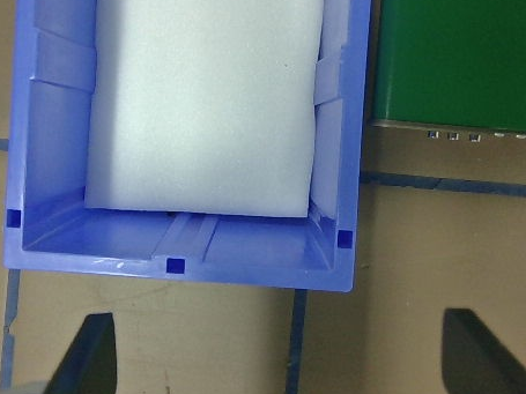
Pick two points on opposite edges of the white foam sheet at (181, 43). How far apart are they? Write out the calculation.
True span: about 16.7 cm
Endpoints: (96, 38), (316, 51)
Span in pixels = sqrt((316 - 96)^2 + (51 - 38)^2) = 220 px
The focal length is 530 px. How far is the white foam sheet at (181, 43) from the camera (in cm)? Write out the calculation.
Depth = focal length * true span / span in pixels = 530 * 16.7 / 220 = 40.2 cm
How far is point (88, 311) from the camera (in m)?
0.445
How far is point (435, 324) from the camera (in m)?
0.434
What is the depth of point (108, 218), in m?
0.396
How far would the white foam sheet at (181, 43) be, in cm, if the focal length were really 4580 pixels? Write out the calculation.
Depth = focal length * true span / span in pixels = 4580 * 16.7 / 220 = 347.7 cm
